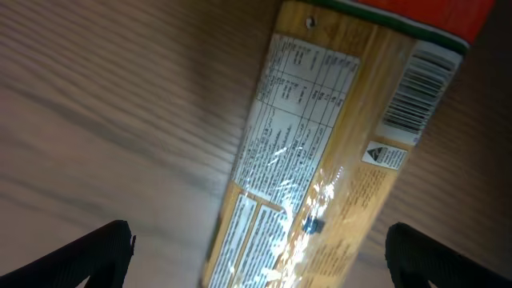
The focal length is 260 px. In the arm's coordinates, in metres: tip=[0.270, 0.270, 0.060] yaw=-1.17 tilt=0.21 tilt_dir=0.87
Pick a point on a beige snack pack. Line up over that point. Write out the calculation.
Beige snack pack: pixel (356, 76)
Spot straight below the gripper: (264, 187)
Gap right in the image ~ 0.041 m
Gap up in the image ~ 0.058 m
Image right, in the arm's axes = (cos(yaw), sin(yaw)) = (cos(-1.17), sin(-1.17)) = (0.390, -0.921)
Image up, in the arm's axes = (-sin(yaw), cos(yaw)) = (0.921, 0.390)
Move = gap right * image right + gap up * image up = 0.041 * (0.390, -0.921) + 0.058 * (0.921, 0.390) = (0.069, -0.015) m
Goal = tip + move = (0.270, 0.270) + (0.069, -0.015) = (0.339, 0.255) m
Length of the move = sqrt(0.069**2 + (-0.015)**2) = 0.071 m
Already lined up (within 0.02 m)? 0.071 >= 0.02, so no
